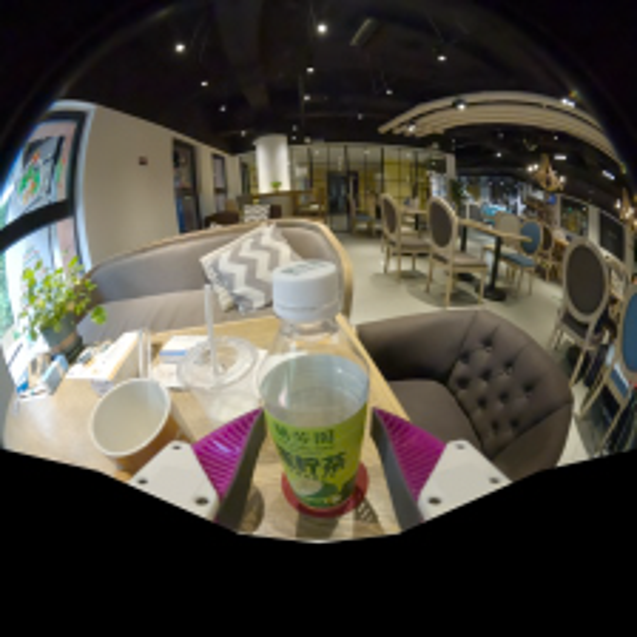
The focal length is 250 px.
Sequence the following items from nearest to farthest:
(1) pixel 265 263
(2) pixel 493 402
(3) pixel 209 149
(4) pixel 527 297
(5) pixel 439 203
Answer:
(2) pixel 493 402 → (1) pixel 265 263 → (5) pixel 439 203 → (4) pixel 527 297 → (3) pixel 209 149

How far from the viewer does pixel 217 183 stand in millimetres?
4473

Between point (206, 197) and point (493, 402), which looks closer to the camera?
point (493, 402)

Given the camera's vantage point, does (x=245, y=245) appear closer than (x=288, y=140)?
Yes

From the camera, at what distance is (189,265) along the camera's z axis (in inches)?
50.86

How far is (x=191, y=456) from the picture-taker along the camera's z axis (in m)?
0.082

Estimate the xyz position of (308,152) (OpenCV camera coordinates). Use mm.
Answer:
(-277, -3985, 5037)

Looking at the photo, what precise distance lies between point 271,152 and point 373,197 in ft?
9.140

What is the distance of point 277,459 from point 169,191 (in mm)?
3591

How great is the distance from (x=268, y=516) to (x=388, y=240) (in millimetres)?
3103

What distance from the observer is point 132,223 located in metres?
1.836

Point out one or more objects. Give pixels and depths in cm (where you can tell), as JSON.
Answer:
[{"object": "potted plant", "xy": [52, 297]}, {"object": "striped cushion", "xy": [251, 263], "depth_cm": 112.2}, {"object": "grey sofa", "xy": [172, 271], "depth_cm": 128.1}, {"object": "grey armchair", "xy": [484, 371], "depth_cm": 54.5}]

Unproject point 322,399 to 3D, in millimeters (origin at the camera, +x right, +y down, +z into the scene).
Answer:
(1, 37, 108)

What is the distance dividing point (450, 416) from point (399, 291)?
81.89 inches

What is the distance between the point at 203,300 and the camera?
118.7 cm

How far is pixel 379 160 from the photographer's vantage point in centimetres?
520.3

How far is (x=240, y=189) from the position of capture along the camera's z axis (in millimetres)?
5380

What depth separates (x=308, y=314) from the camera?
0.101 m
